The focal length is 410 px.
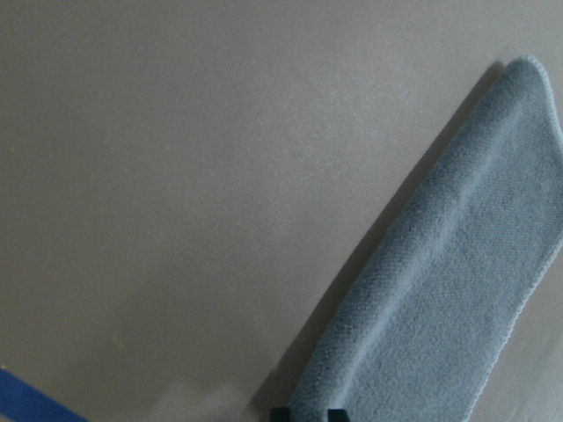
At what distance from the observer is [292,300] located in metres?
0.171

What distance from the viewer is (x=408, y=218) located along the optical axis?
7.60 inches

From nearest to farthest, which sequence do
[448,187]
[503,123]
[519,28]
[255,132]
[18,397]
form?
[18,397] < [255,132] < [448,187] < [503,123] < [519,28]

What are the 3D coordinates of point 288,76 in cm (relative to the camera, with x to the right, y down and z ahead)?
(0.3, -5.5, 16.4)

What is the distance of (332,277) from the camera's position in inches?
7.12

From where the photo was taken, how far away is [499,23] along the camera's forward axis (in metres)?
0.235

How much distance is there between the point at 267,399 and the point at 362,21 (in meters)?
0.168

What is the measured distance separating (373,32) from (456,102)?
64 mm

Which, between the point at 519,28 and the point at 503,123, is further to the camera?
the point at 519,28

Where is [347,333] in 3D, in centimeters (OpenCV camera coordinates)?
(2.8, 5.2, 17.4)

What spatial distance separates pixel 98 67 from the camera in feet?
0.421

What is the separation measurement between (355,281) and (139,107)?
115 millimetres

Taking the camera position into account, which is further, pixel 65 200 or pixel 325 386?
pixel 325 386

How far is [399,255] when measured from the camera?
0.188 m

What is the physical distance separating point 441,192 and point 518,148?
74 mm

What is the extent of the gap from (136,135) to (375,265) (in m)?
0.114

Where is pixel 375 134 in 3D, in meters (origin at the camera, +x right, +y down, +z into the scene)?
(0.043, -0.037, 0.190)

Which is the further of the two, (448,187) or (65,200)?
(448,187)

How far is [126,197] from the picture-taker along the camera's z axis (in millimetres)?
135

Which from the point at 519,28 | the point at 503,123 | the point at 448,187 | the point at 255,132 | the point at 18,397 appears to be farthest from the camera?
the point at 519,28

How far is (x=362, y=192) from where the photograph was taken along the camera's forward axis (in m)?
0.187

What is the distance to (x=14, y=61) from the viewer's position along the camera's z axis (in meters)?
0.117

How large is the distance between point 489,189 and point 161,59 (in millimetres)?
180
